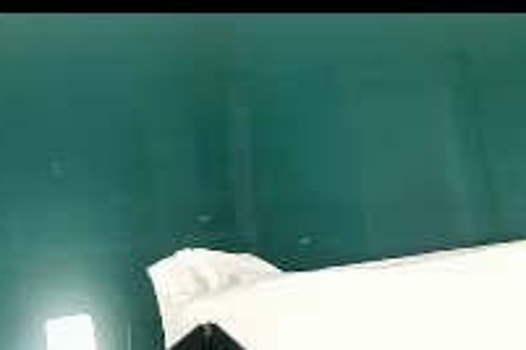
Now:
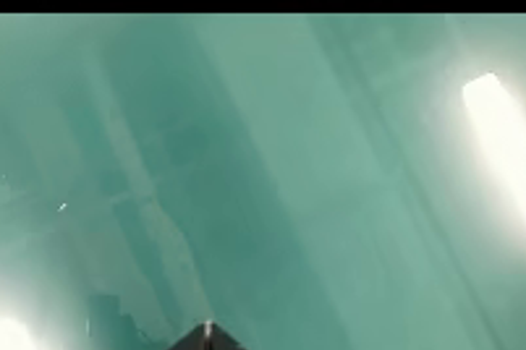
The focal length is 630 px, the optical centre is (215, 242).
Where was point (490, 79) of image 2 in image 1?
out of view
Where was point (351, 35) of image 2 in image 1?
out of view
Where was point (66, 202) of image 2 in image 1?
[312, 239]
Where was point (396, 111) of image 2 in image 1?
out of view
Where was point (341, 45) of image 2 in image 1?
out of view
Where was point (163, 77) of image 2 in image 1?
[429, 153]
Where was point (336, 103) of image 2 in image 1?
out of view
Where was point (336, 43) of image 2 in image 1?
out of view
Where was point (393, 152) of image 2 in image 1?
out of view
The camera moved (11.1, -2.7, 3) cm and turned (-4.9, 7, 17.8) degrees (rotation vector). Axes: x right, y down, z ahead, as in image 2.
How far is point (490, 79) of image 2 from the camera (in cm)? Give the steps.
In image 1: out of view, so can't triangulate
Depth by eye ≈ 51.4 cm
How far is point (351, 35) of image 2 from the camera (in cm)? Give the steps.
In image 1: out of view, so can't triangulate
Depth by eye ≈ 50.0 cm
